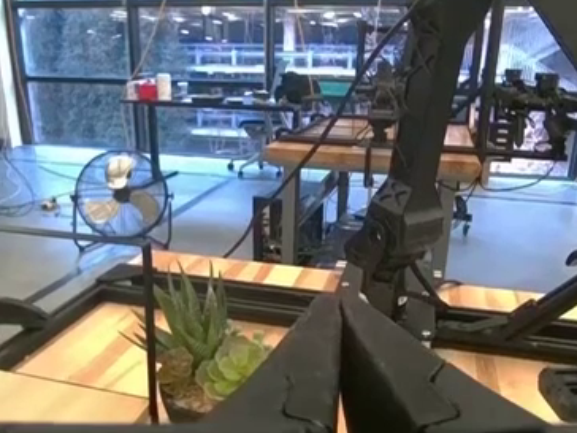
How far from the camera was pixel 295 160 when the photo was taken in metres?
1.857

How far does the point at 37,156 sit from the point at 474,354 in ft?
16.412

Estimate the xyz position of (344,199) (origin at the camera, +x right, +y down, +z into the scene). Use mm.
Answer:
(319, -98, 2927)

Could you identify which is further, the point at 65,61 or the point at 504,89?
the point at 65,61

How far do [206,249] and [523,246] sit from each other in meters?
1.917

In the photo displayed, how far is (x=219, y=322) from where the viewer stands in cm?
43.1

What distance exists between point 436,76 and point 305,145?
4.777 ft

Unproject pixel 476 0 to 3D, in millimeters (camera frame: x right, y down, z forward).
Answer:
(168, -193, 459)

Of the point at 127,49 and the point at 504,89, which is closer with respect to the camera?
the point at 504,89

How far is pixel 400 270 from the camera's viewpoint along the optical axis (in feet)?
1.908

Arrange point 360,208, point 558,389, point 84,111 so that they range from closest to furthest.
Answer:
point 558,389
point 360,208
point 84,111

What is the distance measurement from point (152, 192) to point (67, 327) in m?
2.661

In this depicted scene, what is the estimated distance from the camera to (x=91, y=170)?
315.3cm

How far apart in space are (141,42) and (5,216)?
6.517 feet

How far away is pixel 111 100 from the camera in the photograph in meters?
4.799

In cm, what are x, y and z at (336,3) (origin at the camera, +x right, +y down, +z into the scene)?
(38.7, -170.4, 414.5)

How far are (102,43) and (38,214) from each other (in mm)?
1909

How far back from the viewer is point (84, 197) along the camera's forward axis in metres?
3.095

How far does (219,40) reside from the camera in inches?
175.32

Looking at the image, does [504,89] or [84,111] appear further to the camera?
[84,111]

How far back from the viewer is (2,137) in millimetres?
4833

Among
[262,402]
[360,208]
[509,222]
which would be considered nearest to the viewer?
[262,402]

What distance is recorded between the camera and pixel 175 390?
0.403m
